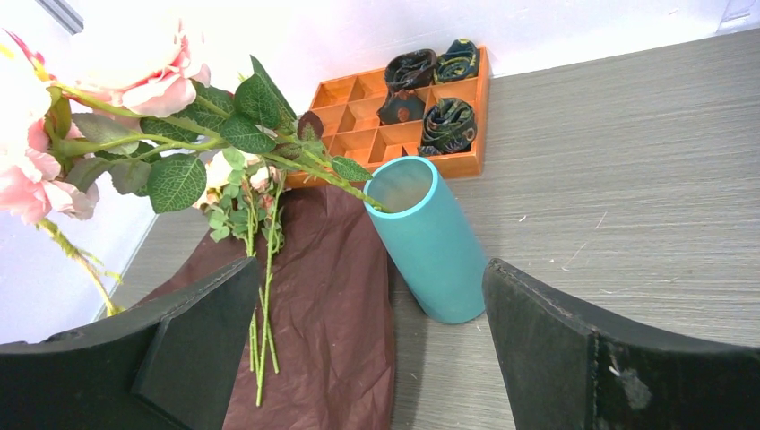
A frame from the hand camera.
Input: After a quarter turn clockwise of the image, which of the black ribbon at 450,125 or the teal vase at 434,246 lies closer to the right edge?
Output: the black ribbon
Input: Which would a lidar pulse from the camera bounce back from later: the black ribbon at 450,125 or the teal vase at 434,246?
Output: the black ribbon
